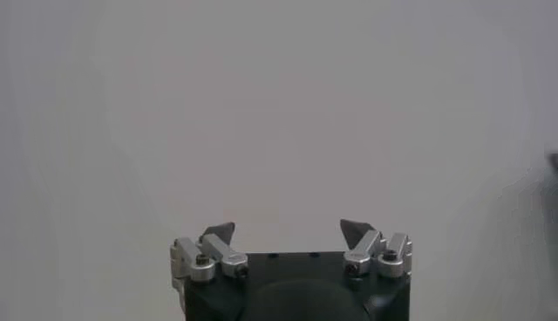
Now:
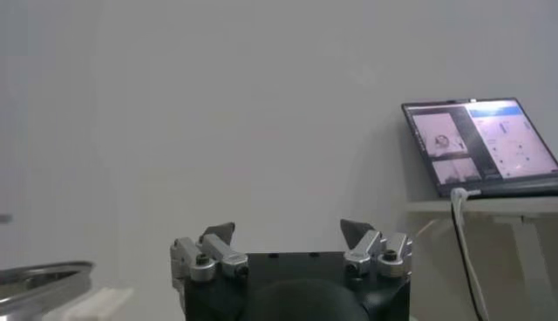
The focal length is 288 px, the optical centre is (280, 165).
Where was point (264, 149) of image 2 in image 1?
[347, 211]
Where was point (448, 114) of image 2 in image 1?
out of view
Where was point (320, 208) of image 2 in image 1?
[419, 293]
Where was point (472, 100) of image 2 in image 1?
out of view
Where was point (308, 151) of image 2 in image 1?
[404, 215]
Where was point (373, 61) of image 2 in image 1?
[502, 93]
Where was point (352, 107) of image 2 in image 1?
[469, 158]
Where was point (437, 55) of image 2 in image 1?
out of view
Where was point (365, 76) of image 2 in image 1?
[490, 114]
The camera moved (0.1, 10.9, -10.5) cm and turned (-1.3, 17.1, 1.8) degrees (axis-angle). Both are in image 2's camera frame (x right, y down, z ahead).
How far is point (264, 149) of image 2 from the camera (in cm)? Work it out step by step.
In image 1: (347, 211)
Lens distortion: small
Corrected for the turn = (347, 211) rotated by (1.3, -17.1, -1.8) degrees = (261, 203)
Parallax in y = 203 − 149 = 54 px
Pixels from centre = 203 − 165 = 38 px
Depth = (focal length × move down − pixels from centre × move ahead) / parallax = (288 × 10.9 − 38 × (-10.5)) / 54 = (3139.2 − (-399)) / 54 = 3538.2 / 54 = 65.5 cm
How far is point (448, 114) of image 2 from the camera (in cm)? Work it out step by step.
In image 1: out of view, so can't triangulate
Depth by eye ≈ 73.2 cm
